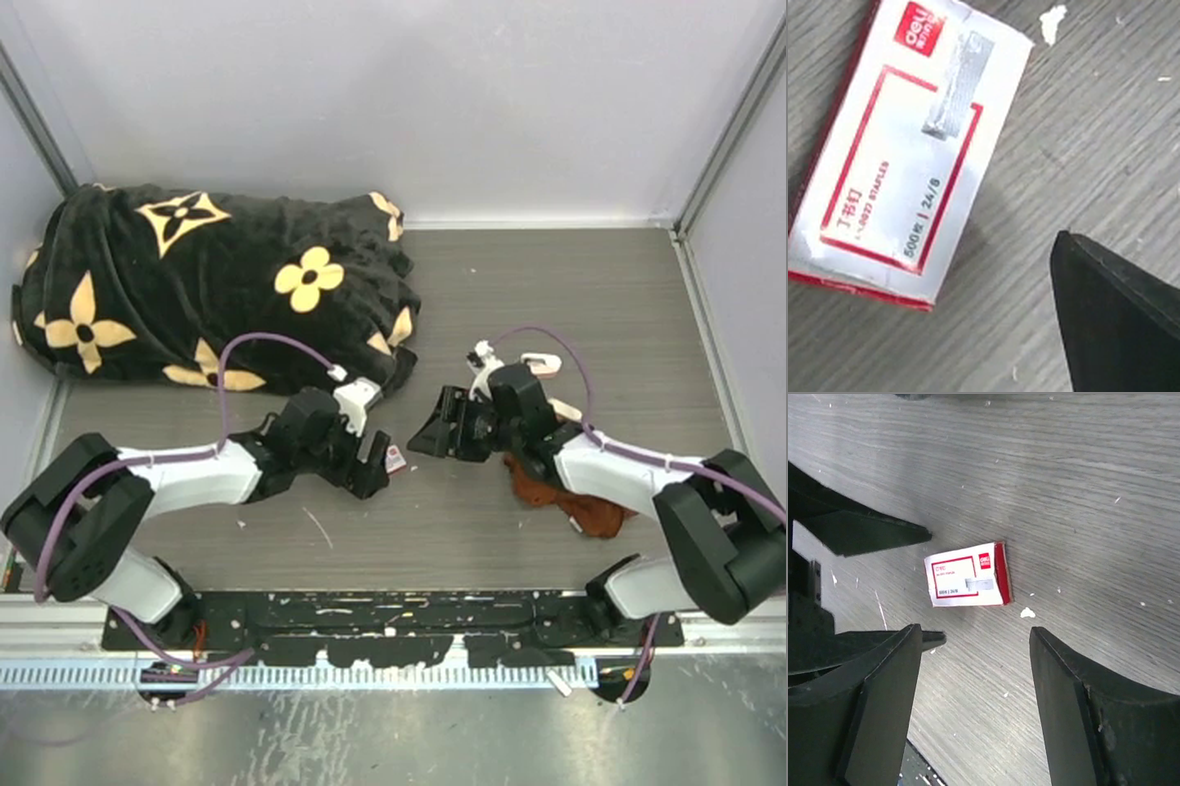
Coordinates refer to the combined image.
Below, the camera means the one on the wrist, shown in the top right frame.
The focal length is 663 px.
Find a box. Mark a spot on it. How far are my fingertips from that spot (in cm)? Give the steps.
Where the fingertips would meet: at (879, 240), depth ≈ 14.9 cm
Box: at (886, 180), depth ≈ 15.1 cm
Ahead = object depth - fingertip depth = 15.1 - 14.9 = 0.2 cm
Right of the fingertips ≈ 0.2 cm
Down from the fingertips ≈ -1.3 cm
Straight-line distance = √(ahead² + right² + down²) = √(0.2² + 0.2² + (-1.3)²) = 1.3 cm
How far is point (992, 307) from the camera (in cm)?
17.4
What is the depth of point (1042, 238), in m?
0.176
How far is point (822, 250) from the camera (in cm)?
14.8
